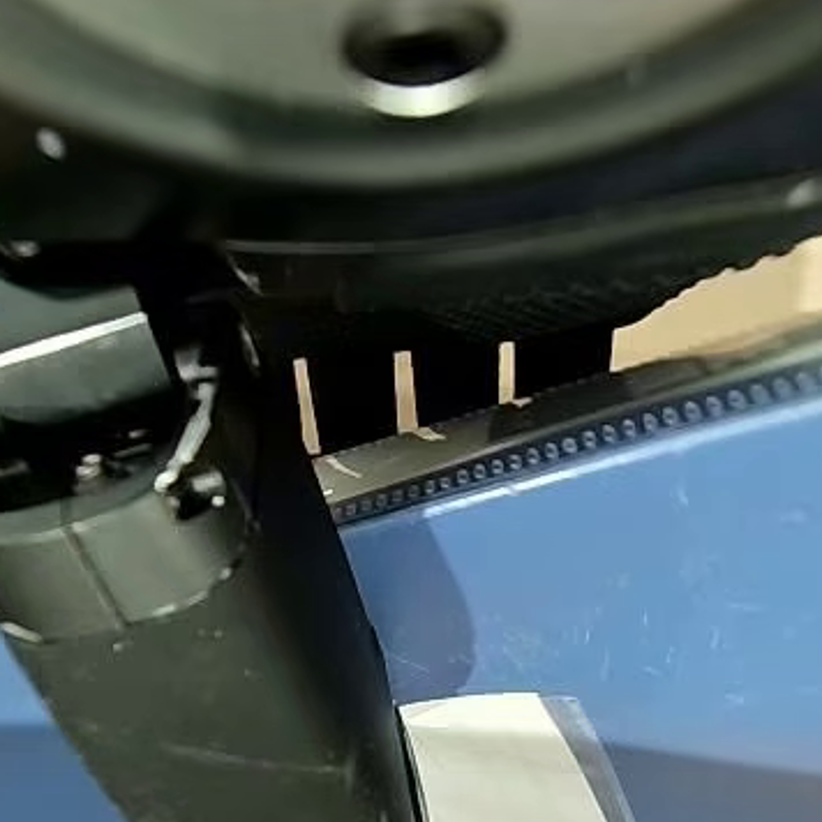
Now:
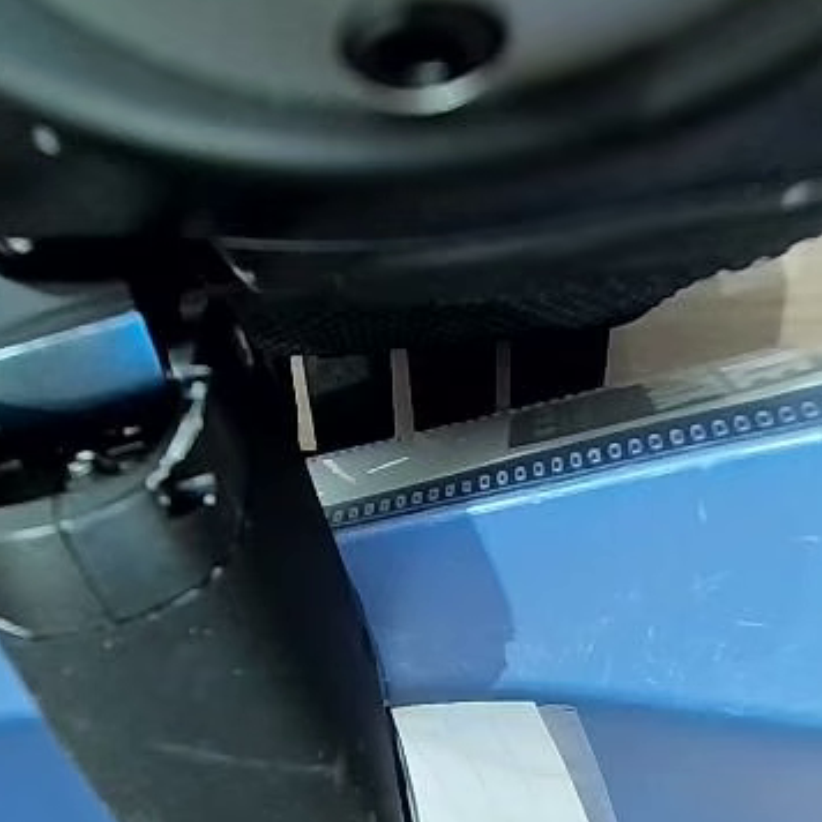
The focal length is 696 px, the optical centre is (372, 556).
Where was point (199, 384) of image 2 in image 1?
on the gripper
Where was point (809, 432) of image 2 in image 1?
moved
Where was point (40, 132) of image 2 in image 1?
on the gripper
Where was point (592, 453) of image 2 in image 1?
moved
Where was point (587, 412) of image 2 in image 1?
on the gripper
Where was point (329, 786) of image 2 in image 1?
on the gripper
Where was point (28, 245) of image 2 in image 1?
on the gripper
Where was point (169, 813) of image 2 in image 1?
on the gripper
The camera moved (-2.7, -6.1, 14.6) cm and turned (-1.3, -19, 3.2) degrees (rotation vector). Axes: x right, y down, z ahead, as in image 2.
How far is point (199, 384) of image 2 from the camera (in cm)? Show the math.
In image 1: it moves with the camera, so can't triangulate
Depth ~ 6.0 cm
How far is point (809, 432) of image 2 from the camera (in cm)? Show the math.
In image 1: it moved, so can't triangulate
Depth ~ 8.1 cm
